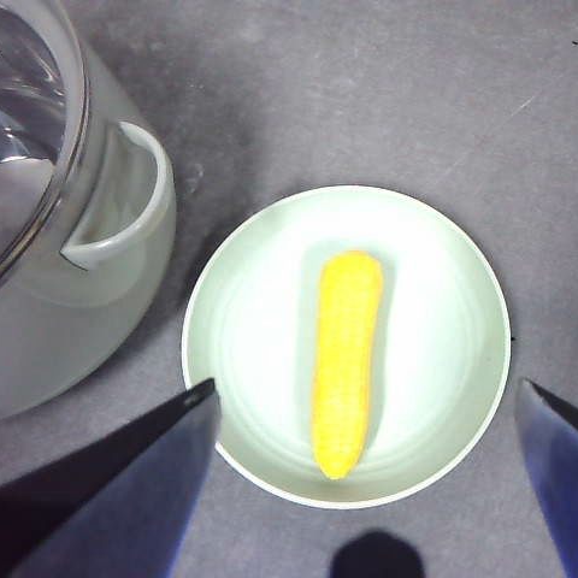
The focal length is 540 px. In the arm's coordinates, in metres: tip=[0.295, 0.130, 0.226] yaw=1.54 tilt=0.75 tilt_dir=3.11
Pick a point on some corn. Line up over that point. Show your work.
Corn: at (344, 363)
Going straight down, the gripper lands at: (362, 460)
Error right in the image ≈ -0.012 m
Error up in the image ≈ 0.050 m
Image right, in the arm's axes = (cos(yaw), sin(yaw)) = (cos(1.54), sin(1.54)) = (0.031, 1.000)
Image up, in the arm's axes = (-sin(yaw), cos(yaw)) = (-1.000, 0.031)
Move = error right * image right + error up * image up = -0.012 * (0.031, 1.000) + 0.050 * (-1.000, 0.031) = (-0.050, -0.010) m
Target = tip + move = (0.295, 0.130) + (-0.050, -0.010) = (0.245, 0.120) m
Length of the move = sqrt((-0.050)^2 + (-0.010)^2) = 0.051 m
Already lined up (within 0.02 m)? 0.051 >= 0.02, so no
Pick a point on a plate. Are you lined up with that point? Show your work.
Plate: at (455, 300)
Going straight down, the gripper lands at: (362, 460)
Error right in the image ≈ 0.059 m
Error up in the image ≈ 0.100 m
Image right, in the arm's axes = (cos(yaw), sin(yaw)) = (cos(1.54), sin(1.54)) = (0.031, 1.000)
Image up, in the arm's axes = (-sin(yaw), cos(yaw)) = (-1.000, 0.031)
Move = error right * image right + error up * image up = 0.059 * (0.031, 1.000) + 0.100 * (-1.000, 0.031) = (-0.098, 0.062) m
Target = tip + move = (0.295, 0.130) + (-0.098, 0.062) = (0.197, 0.192) m
Length of the move = sqrt((-0.098)^2 + 0.062^2) = 0.116 m
Lined up (within 0.02 m)? 0.116 >= 0.02, so no
